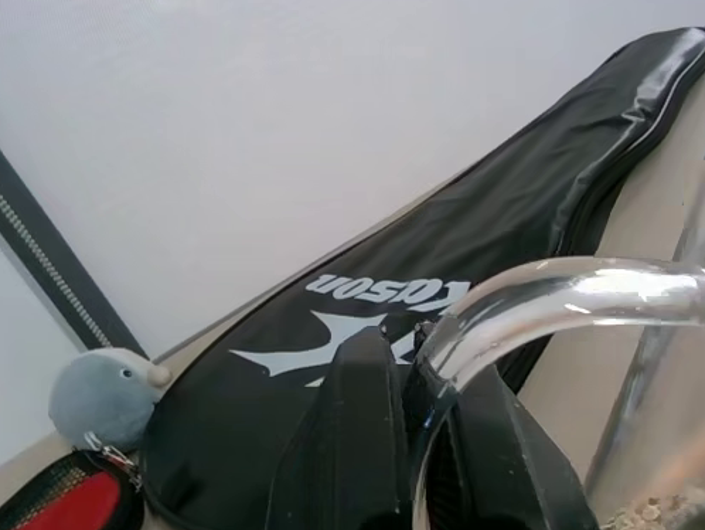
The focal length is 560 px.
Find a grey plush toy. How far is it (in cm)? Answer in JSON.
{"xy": [106, 394], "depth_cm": 35.1}
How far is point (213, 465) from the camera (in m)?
0.290
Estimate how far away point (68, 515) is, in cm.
30.8
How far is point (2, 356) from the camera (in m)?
0.606
